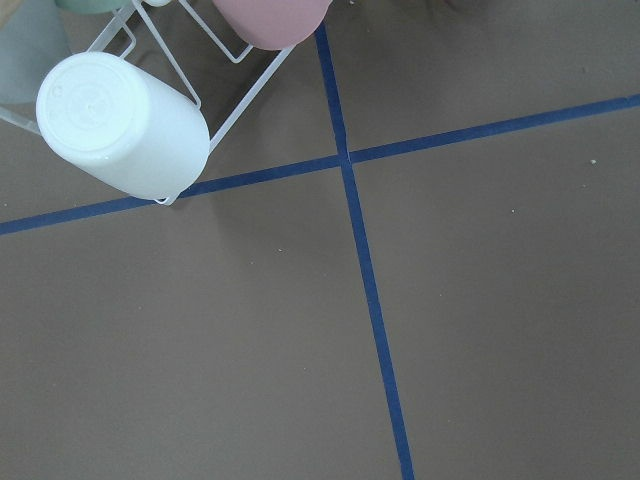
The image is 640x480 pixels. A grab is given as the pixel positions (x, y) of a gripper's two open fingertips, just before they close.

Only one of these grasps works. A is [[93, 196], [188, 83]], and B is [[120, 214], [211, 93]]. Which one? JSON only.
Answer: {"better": "A", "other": "slips"}

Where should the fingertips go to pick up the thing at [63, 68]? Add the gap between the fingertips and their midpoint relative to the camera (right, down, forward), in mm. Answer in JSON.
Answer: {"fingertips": [[89, 193], [166, 63]], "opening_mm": 83, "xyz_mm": [-106, -63, 257]}

